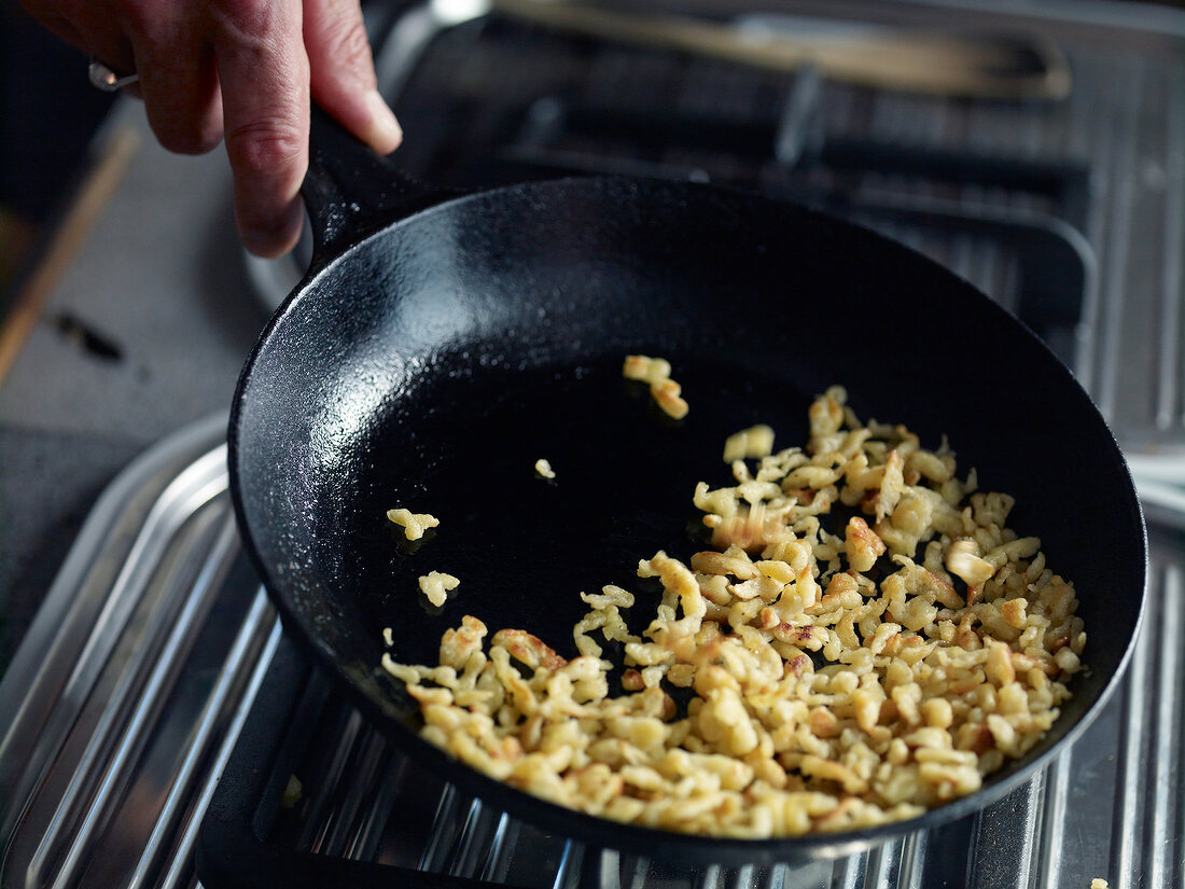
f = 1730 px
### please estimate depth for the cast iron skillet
19 in

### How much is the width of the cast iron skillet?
9 in

